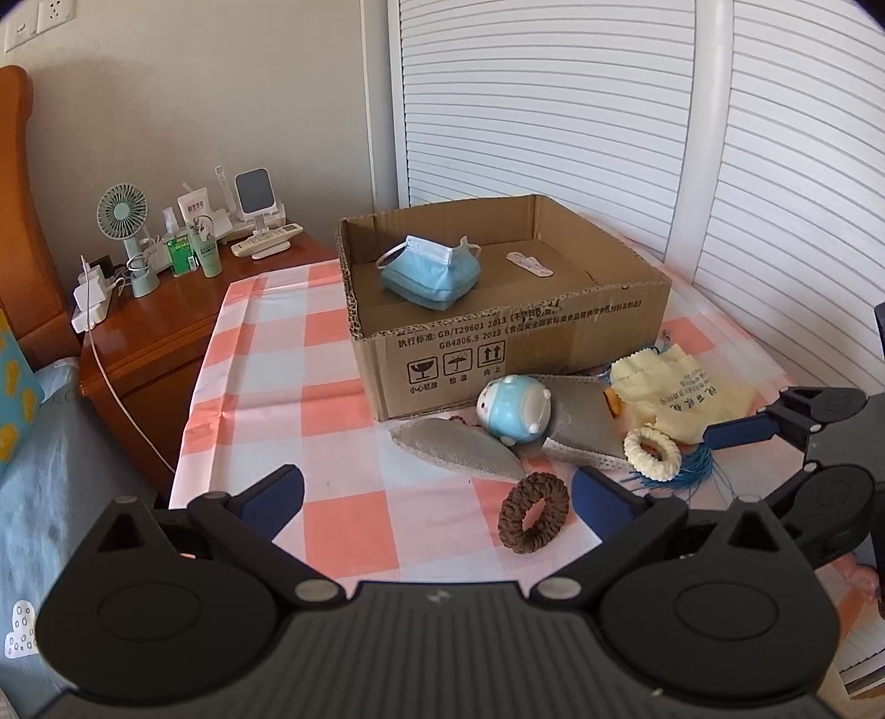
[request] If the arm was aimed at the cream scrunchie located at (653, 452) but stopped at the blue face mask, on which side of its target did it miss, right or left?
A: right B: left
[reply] B
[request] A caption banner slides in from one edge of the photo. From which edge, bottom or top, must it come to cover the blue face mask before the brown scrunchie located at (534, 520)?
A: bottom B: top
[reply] B
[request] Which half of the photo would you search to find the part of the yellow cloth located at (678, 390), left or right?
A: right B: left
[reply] A
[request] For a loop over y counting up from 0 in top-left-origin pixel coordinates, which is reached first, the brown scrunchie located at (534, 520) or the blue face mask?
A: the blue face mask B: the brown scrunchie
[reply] A
